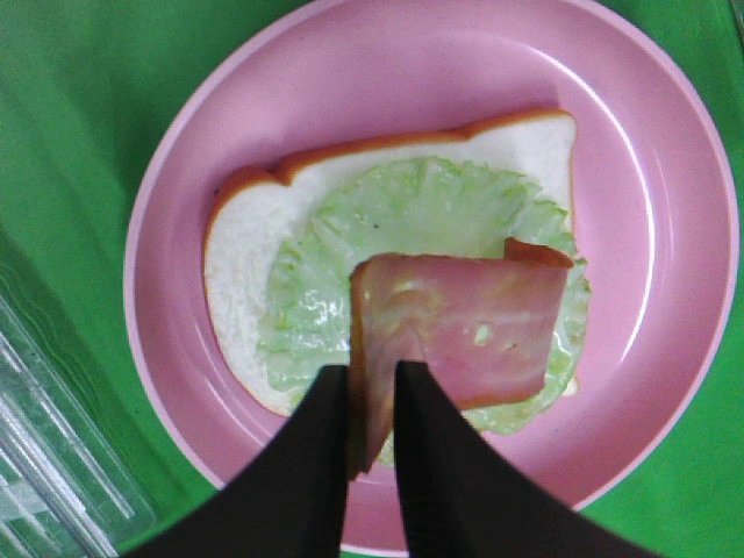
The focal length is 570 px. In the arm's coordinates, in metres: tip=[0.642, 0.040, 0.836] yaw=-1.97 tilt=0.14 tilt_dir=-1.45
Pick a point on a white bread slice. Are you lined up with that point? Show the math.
White bread slice: at (250, 222)
Where the gripper would land: (338, 282)
Error right in the image ≈ -0.029 m
Error up in the image ≈ 0.020 m
Image right, in the arm's axes = (cos(yaw), sin(yaw)) = (cos(-1.97), sin(-1.97)) = (-0.389, -0.921)
Image up, in the arm's axes = (-sin(yaw), cos(yaw)) = (0.921, -0.389)
Move = error right · image right + error up · image up = -0.029 · (-0.389, -0.921) + 0.020 · (0.921, -0.389) = (0.030, 0.019) m
New position = tip + move = (0.642, 0.040) + (0.030, 0.019) = (0.672, 0.059) m
Distance to move = √(0.030² + 0.019²) = 0.036 m
Lined up (within 0.02 m)? 0.036 ≥ 0.02, so no
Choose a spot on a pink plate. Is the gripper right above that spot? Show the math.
Pink plate: at (384, 70)
Where the gripper would land: (338, 282)
Error right in the image ≈ 0.016 m
Error up in the image ≈ 0.068 m
Image right, in the arm's axes = (cos(yaw), sin(yaw)) = (cos(-1.97), sin(-1.97)) = (-0.389, -0.921)
Image up, in the arm's axes = (-sin(yaw), cos(yaw)) = (0.921, -0.389)
Move = error right · image right + error up · image up = 0.016 · (-0.389, -0.921) + 0.068 · (0.921, -0.389) = (0.056, -0.041) m
New position = tip + move = (0.642, 0.040) + (0.056, -0.041) = (0.698, -0.001) m
Distance to move = √(0.056² + (-0.041)²) = 0.069 m
Lined up (within 0.02 m)? 0.069 ≥ 0.02, so no
